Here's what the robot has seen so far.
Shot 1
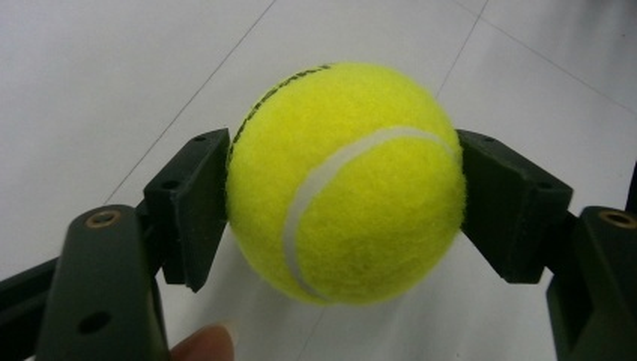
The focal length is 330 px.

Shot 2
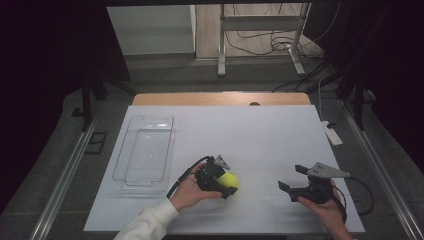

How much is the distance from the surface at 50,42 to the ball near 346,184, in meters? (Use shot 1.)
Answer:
0.144 m
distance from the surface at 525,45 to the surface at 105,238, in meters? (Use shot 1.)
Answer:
0.218 m
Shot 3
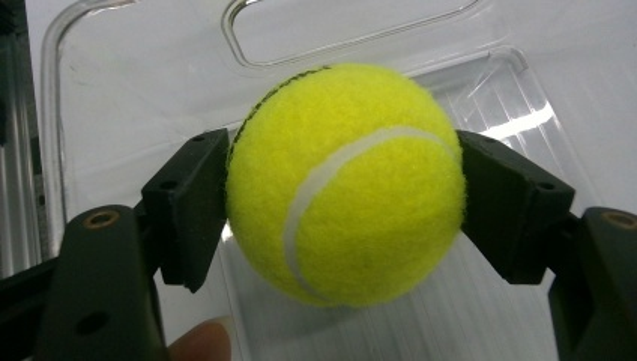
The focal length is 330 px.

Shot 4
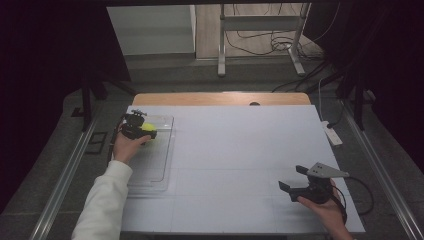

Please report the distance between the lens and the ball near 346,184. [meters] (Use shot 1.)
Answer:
0.072 m
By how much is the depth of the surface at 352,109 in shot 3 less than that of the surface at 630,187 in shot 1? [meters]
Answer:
0.093 m
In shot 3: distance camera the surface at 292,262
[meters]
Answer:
0.081 m
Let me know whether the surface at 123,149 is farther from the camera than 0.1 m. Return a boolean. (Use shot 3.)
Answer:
True
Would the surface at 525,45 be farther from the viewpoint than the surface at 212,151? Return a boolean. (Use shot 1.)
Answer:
True
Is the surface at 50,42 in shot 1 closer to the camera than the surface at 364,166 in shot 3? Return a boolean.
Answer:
False
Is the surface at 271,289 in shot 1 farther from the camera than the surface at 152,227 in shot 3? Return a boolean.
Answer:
True
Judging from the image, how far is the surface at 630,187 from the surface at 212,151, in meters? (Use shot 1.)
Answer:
0.209 m
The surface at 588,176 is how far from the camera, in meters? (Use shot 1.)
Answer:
0.167 m
